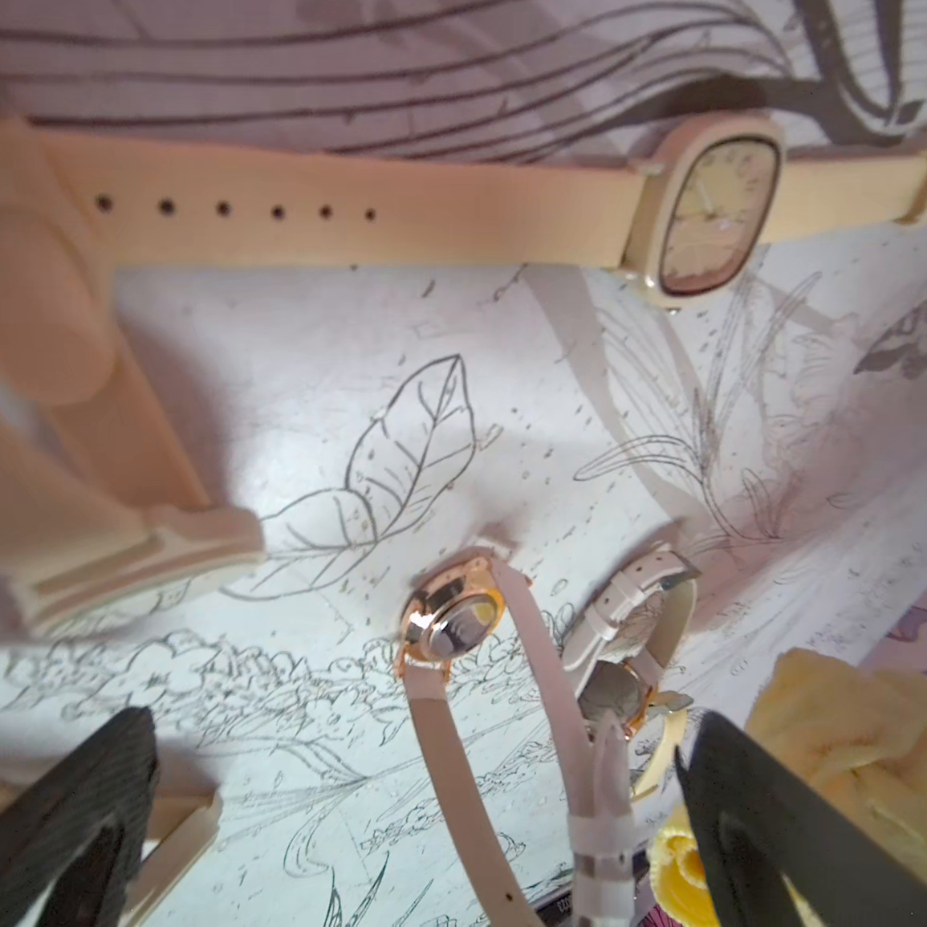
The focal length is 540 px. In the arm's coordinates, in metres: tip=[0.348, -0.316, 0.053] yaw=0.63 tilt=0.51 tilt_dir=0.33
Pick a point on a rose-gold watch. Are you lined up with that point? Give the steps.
Rose-gold watch: at (449, 623)
Spot straight below the gripper: (346, 584)
Gap right in the picture ≈ 0.022 m
Gap up in the picture ≈ -0.019 m
Picture right, in the arm's axes = (cos(yaw), sin(yaw)) = (cos(0.63), sin(0.63)) = (0.808, 0.589)
Picture up, in the arm's axes = (-sin(yaw), cos(yaw)) = (-0.589, 0.808)
Move = gap right × picture right + gap up × picture up = 0.022 × (0.808, 0.589) + (-0.019) × (-0.589, 0.808) = (0.029, -0.002) m
Target = tip + move = (0.348, -0.316) + (0.029, -0.002) = (0.377, -0.318) m
Distance to move = √(0.029² + (-0.002)²) = 0.029 m
Lined up (within 0.02 m)? 0.029 ≥ 0.02, so no
